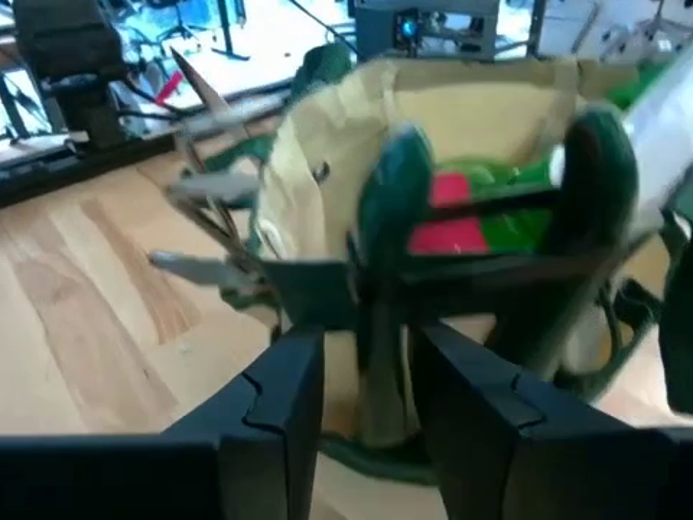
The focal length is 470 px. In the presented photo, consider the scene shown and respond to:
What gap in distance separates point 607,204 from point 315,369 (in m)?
0.06

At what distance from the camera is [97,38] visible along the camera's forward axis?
42.8 centimetres

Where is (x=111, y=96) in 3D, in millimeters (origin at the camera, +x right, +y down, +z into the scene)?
(-241, -168, 469)

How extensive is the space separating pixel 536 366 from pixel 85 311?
302 mm

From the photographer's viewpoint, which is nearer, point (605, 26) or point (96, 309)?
point (96, 309)

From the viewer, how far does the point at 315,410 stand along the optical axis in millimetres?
84

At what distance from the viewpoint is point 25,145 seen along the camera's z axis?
21.11 inches

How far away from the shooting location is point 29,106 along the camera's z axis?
7.472ft

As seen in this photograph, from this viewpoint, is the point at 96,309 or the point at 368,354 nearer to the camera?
the point at 368,354

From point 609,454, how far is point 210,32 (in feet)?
15.60

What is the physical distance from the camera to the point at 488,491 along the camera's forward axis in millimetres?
67

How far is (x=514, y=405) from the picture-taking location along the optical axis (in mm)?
65

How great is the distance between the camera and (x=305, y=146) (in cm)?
18.4

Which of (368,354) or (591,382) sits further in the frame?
(591,382)

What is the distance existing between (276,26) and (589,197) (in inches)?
201.12

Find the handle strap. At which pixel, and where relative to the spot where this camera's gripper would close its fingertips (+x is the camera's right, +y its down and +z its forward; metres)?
(380, 312), offset (-0.001, -0.008, -0.026)

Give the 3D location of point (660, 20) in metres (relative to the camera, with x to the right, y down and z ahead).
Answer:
(2.571, -1.958, 3.871)

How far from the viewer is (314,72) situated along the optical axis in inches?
8.75
